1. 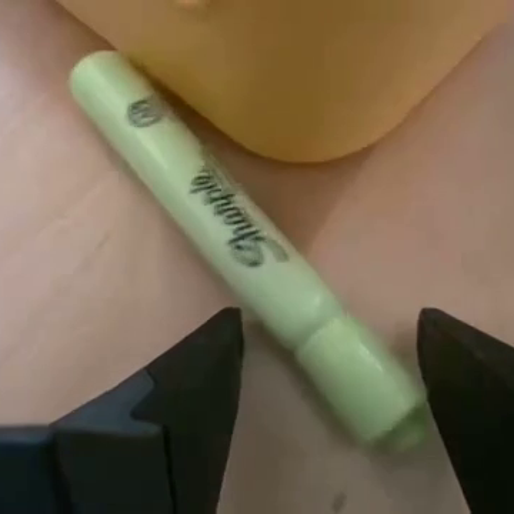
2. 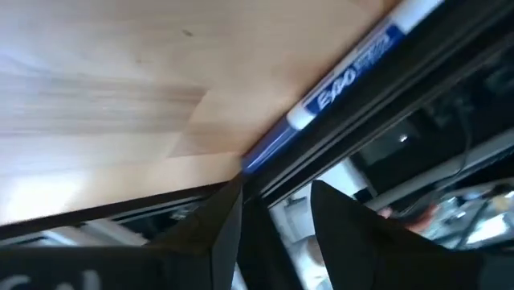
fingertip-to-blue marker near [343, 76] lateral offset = right by 2.7 cm
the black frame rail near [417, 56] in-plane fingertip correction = right by 5.9 cm, up by 5.3 cm
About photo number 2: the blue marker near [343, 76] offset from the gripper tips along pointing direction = 1.9 cm
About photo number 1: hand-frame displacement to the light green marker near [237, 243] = left by 2.0 cm, up by 2.3 cm, forward by 0.2 cm
